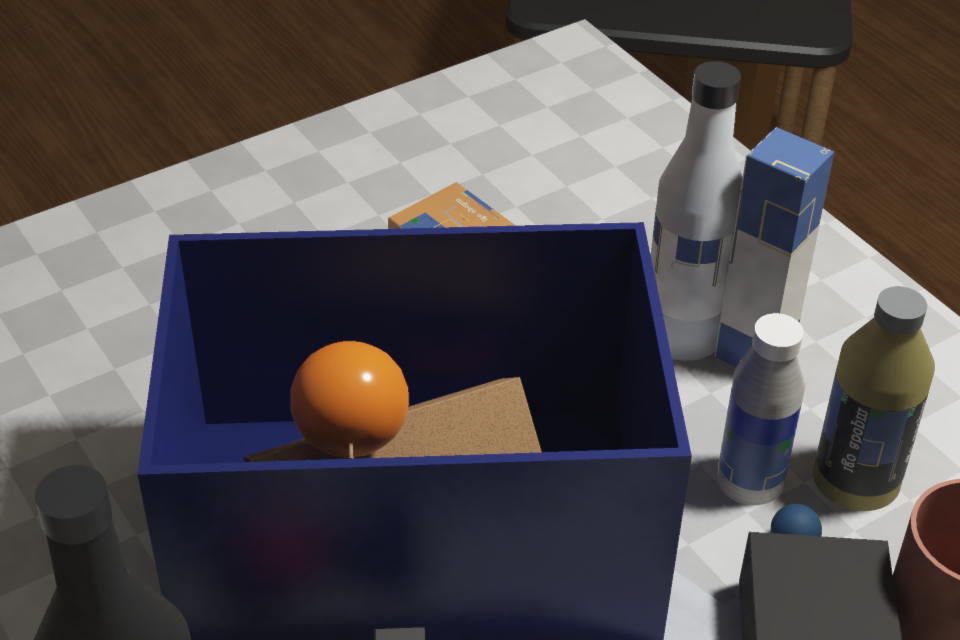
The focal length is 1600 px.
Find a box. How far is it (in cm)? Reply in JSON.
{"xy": [772, 237], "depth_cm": 107.7}
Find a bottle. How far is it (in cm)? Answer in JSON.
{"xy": [763, 413], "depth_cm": 101.5}
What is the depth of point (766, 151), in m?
1.054
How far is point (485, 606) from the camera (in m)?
0.957
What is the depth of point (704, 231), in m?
1.091
